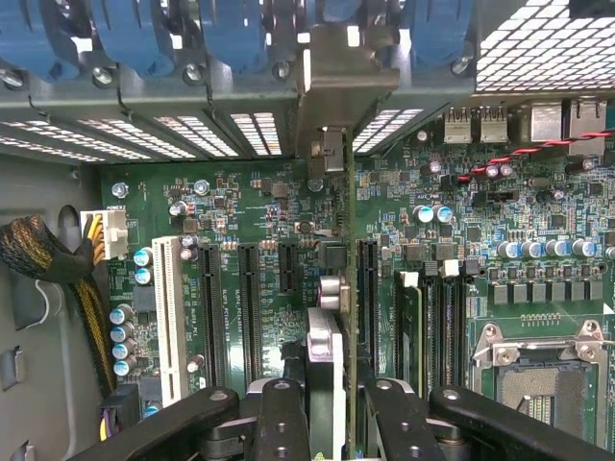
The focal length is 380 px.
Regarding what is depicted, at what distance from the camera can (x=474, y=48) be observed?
86mm

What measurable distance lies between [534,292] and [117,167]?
227 mm

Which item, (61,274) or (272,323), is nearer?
(61,274)

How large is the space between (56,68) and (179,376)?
15.4cm

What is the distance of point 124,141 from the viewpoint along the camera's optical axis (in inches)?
5.27

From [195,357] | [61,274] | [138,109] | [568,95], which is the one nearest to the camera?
[138,109]

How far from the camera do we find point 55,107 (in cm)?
8.7

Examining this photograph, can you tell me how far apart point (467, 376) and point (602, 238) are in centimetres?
10.4

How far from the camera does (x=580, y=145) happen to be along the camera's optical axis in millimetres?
169

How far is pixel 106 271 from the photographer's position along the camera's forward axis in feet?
0.64

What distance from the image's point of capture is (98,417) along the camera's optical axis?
19.5cm

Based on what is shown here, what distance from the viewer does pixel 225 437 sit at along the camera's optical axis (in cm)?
9.3

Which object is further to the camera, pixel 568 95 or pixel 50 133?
pixel 568 95

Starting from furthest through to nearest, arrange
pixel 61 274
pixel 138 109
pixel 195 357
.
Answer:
pixel 195 357 → pixel 61 274 → pixel 138 109

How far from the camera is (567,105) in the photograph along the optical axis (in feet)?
0.55

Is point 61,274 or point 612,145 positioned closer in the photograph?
point 61,274

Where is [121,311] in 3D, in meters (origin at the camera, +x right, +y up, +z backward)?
(-0.094, -0.039, -0.192)

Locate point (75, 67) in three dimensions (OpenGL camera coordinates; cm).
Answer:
(-4.9, 3.6, -8.0)

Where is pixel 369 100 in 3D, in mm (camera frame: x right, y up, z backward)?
(16, 34, -96)

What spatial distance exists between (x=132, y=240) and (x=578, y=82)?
8.43 inches

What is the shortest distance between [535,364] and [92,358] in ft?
0.77

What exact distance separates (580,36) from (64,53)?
0.441 feet

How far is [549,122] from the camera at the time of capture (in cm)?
17.0
